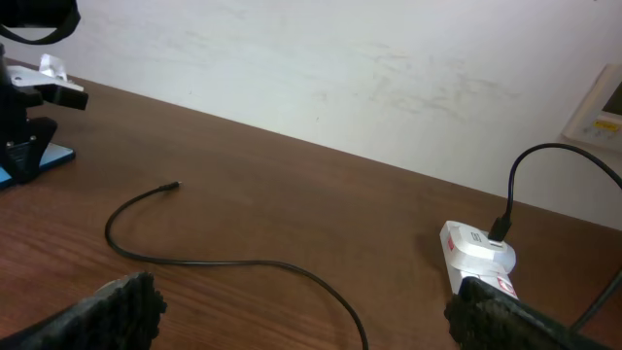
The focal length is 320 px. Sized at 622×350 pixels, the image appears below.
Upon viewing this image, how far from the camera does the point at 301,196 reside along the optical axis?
459mm

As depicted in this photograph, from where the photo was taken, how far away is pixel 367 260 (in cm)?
37.1

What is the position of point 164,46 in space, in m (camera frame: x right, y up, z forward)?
(-0.282, 0.251, 0.617)

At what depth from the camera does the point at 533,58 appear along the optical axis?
50.4 cm

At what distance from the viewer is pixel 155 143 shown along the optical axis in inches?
19.80

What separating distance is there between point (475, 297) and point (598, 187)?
68.7cm

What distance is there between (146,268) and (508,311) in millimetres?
305

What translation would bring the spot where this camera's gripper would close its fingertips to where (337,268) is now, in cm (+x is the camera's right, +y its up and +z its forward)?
(3.3, -7.0, 25.3)

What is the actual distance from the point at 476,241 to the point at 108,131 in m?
0.549

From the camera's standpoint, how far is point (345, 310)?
0.993ft

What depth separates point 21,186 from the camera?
1.163 feet

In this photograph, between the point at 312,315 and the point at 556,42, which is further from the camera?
the point at 556,42

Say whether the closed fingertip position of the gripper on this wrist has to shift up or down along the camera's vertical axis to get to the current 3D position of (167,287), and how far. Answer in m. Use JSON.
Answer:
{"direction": "down", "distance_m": 0.067}

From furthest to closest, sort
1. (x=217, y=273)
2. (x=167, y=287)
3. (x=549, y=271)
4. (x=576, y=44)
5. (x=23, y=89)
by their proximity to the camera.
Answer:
(x=576, y=44)
(x=549, y=271)
(x=23, y=89)
(x=217, y=273)
(x=167, y=287)

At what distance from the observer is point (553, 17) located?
1.561ft

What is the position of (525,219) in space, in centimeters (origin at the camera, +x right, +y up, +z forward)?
(38.4, -8.0, 55.3)

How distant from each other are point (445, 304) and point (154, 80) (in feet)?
2.151

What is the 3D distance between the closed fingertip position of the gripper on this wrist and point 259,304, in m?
0.215

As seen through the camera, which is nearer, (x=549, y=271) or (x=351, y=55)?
(x=549, y=271)

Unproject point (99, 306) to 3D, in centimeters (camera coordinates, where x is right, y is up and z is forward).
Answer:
(-4.7, -3.0, 7.0)

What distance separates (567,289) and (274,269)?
15.08 inches

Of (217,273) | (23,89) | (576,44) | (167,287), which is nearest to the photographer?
(167,287)

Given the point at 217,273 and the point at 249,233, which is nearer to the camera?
the point at 217,273

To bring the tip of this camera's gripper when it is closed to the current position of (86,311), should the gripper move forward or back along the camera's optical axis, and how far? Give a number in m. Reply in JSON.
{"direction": "back", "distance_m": 0.028}

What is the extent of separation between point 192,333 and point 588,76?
65.9cm

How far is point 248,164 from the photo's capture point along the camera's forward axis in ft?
1.668

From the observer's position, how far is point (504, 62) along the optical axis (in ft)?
1.689
